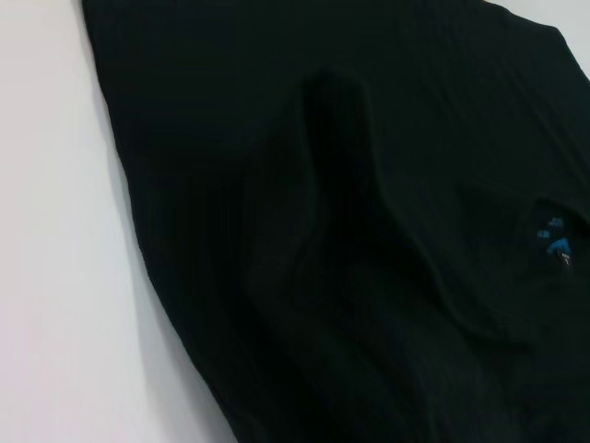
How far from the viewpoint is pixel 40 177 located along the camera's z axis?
0.21m

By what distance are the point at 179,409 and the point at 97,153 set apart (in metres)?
0.11

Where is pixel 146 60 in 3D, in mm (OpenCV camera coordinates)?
(-68, -78, 269)

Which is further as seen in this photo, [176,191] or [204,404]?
[176,191]

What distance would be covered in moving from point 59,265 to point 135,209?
40 millimetres

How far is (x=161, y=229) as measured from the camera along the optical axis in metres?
0.23

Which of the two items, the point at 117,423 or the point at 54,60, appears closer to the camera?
the point at 117,423

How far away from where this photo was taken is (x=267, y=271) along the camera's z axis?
9.25 inches

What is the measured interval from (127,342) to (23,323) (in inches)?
1.34

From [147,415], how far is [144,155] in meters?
0.11

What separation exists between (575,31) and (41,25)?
1.996ft

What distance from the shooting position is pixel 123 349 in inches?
7.70

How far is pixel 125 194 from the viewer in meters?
0.23

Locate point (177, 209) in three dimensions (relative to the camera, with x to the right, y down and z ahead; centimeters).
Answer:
(-4.7, -0.7, 23.9)

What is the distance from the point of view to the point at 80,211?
0.21 m

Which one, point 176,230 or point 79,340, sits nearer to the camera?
point 79,340

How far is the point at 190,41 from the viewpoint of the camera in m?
0.29

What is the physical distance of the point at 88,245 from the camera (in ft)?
0.69

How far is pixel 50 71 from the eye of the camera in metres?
0.24

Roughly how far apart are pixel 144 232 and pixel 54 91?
72 mm

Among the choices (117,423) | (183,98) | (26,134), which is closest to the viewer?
(117,423)

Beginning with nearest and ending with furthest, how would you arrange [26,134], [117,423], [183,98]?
[117,423]
[26,134]
[183,98]

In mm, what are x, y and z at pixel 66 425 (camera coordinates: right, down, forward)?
(-68, 61, 174)
